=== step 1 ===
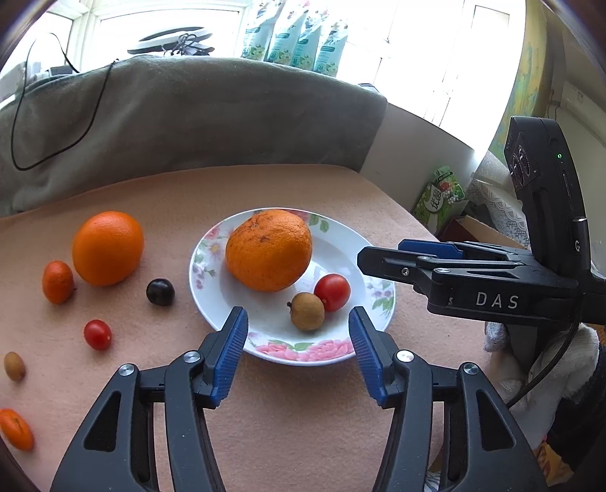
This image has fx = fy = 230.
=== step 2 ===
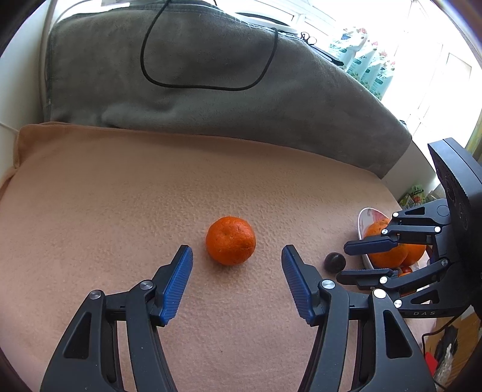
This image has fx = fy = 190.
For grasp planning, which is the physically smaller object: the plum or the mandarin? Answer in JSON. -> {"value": "plum"}
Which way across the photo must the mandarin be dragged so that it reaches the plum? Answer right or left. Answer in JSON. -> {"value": "right"}
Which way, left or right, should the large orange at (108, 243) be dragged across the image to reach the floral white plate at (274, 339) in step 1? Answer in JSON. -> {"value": "right"}
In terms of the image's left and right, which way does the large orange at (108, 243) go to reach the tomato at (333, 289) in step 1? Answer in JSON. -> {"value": "right"}
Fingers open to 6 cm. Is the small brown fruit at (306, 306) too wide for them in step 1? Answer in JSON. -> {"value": false}
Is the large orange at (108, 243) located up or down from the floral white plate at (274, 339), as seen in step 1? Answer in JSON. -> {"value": "up"}
